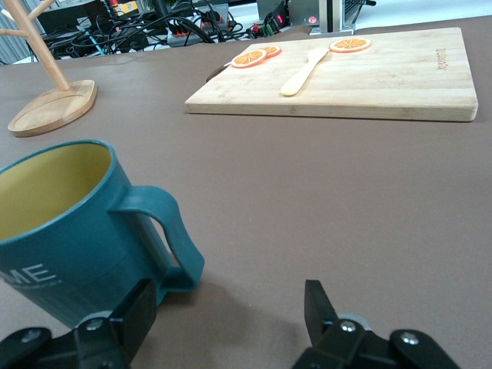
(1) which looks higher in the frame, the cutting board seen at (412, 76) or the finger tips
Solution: the cutting board seen at (412, 76)
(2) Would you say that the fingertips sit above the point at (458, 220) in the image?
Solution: no
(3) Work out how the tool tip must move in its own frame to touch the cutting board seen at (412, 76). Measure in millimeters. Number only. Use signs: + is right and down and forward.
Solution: [195, -173, 186]
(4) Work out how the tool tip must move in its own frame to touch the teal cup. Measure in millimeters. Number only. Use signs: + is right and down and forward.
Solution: [-65, -42, -27]
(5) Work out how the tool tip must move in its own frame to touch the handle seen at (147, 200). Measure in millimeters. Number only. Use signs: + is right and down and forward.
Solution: [-38, -58, -15]
